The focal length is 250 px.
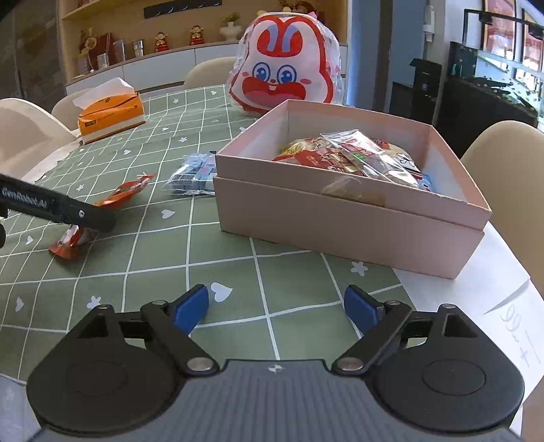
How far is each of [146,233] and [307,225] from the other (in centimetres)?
14.1

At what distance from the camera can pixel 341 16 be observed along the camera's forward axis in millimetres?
1030

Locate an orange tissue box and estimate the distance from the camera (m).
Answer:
(112, 115), 0.424 m

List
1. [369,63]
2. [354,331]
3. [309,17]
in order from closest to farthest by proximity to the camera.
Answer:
[354,331] < [309,17] < [369,63]

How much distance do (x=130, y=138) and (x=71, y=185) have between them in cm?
16.4

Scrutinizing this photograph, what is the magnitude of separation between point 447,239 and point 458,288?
0.046m

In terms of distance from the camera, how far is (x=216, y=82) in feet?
2.668

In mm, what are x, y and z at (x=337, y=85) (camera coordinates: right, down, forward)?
(107, -251, 380)

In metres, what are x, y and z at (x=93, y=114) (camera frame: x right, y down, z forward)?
(-0.397, -0.252, 0.403)

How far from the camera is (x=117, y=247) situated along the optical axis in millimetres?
190

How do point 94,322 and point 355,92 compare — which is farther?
point 355,92

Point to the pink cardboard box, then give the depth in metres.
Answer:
[340, 217], 0.164 metres

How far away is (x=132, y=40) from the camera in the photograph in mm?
1056

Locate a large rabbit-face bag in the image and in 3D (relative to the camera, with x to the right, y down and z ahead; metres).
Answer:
(282, 64), at (0.011, -0.286, 0.372)

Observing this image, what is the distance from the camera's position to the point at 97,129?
0.419 metres

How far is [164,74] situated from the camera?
1086 millimetres

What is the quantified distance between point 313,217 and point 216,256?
7.7 cm

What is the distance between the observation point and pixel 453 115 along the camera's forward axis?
62.26 inches

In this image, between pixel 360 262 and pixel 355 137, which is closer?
pixel 360 262

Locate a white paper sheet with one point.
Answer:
(492, 289)

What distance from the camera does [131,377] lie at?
45 millimetres
